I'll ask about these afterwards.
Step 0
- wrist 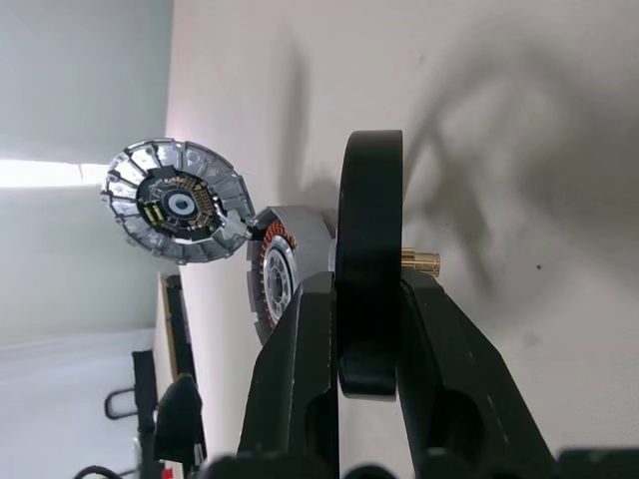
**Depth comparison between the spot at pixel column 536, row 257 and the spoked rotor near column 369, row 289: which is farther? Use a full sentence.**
Ranking the spot at pixel column 536, row 257 and the spoked rotor near column 369, row 289 by depth, the farther comes out as the spot at pixel column 536, row 257.

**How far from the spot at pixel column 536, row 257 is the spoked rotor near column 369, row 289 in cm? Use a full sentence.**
Taking depth into account, the spoked rotor near column 369, row 289 and the spot at pixel column 536, row 257 are 6.0 cm apart.

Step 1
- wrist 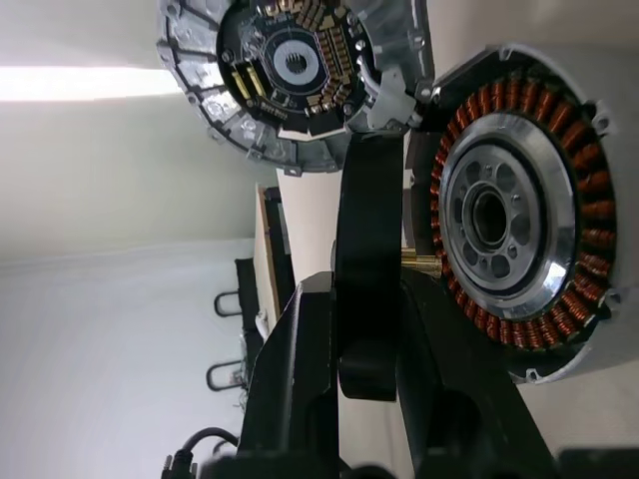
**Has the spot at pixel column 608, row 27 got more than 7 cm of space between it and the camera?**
yep

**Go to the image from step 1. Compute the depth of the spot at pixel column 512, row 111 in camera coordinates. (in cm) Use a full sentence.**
From the lens, the spot at pixel column 512, row 111 is about 10.5 cm away.

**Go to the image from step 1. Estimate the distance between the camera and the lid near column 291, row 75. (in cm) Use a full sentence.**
The lid near column 291, row 75 has a depth from the camera of 13.8 cm.

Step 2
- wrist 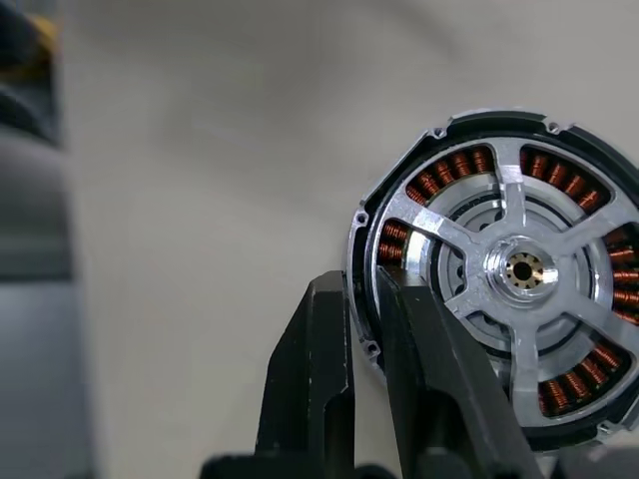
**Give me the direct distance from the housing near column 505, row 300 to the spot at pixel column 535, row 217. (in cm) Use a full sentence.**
Measured point to point, the housing near column 505, row 300 and the spot at pixel column 535, row 217 are 2.5 cm apart.

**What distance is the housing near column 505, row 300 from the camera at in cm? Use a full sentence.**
The distance from the camera to the housing near column 505, row 300 is 10.4 cm.

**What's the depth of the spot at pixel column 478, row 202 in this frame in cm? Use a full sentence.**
The camera is separated from the spot at pixel column 478, row 202 by 10.8 cm.

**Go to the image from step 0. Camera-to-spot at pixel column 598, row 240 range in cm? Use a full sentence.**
The spot at pixel column 598, row 240 sits 10.0 cm from the camera.

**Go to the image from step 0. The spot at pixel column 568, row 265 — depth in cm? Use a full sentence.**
The image puts the spot at pixel column 568, row 265 at a depth of 10.6 cm.

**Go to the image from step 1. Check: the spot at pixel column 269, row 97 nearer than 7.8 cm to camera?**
nope

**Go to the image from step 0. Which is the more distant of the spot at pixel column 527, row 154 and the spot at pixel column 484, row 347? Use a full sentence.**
Between the spot at pixel column 527, row 154 and the spot at pixel column 484, row 347, the object deeper in the scene is the spot at pixel column 527, row 154.

